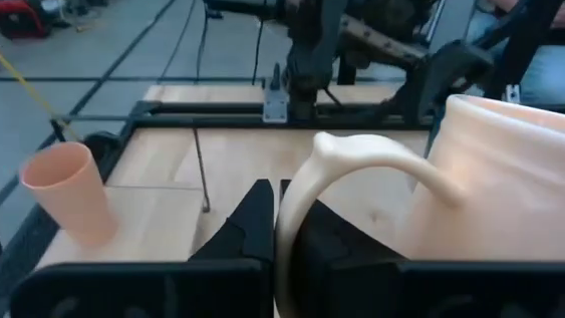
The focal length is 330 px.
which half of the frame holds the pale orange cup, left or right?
Left

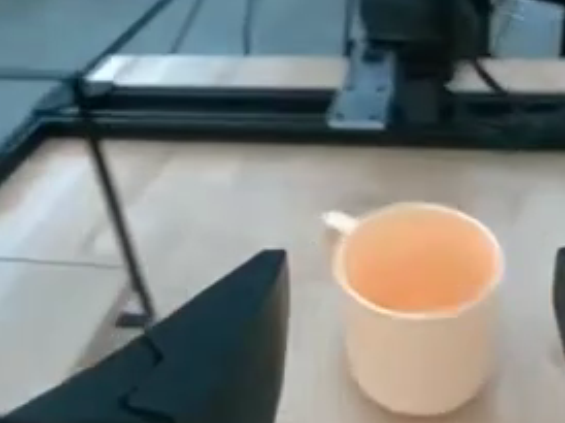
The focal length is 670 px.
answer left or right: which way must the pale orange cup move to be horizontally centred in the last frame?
Left

